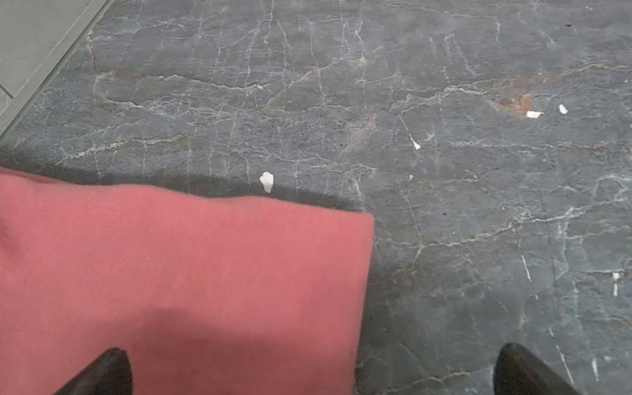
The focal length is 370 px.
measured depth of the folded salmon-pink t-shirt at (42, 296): 5.2 in.
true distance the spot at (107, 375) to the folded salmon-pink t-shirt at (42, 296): 2.5 in.
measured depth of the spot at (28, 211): 5.6 in.
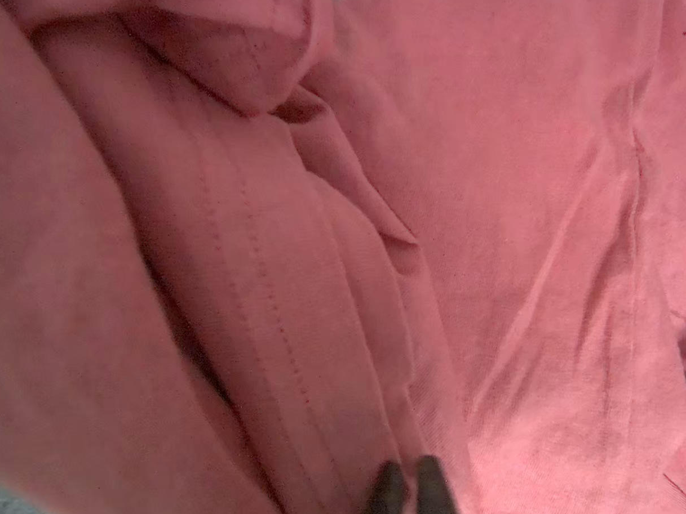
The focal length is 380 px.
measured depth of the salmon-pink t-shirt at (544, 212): 4.8 in.
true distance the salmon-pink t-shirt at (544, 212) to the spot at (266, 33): 3.8 in.
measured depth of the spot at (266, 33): 3.4 in.
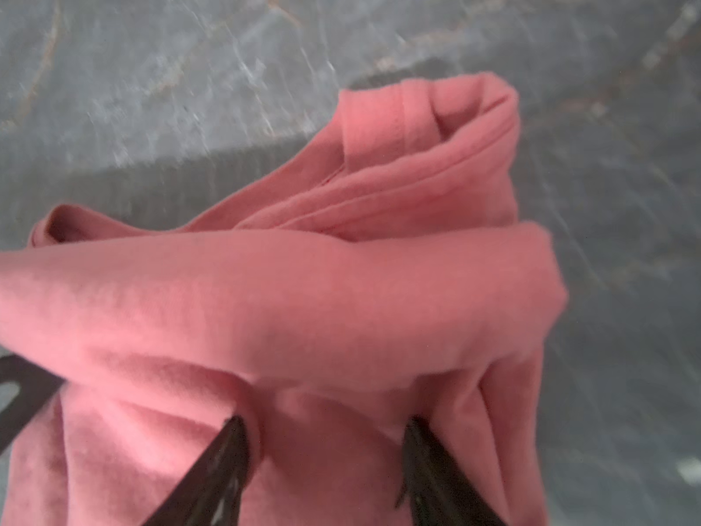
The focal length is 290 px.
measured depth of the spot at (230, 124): 5.0 in.
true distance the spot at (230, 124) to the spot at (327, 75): 1.9 in.
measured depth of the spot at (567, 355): 3.6 in.
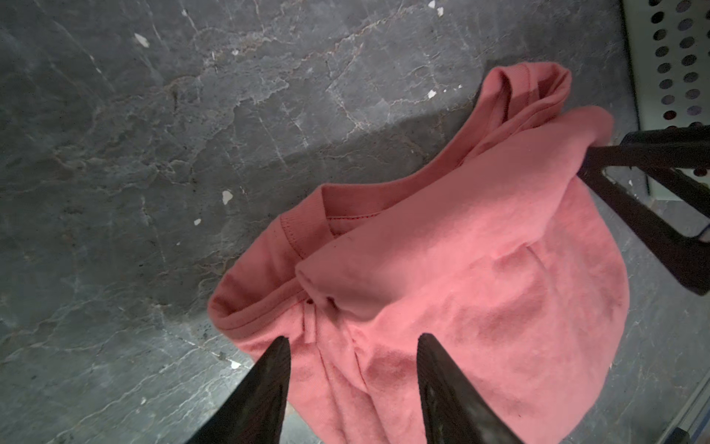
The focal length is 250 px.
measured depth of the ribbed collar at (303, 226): 4.7 in.
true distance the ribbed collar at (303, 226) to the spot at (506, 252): 4.6 in.
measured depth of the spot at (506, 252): 5.7 in.
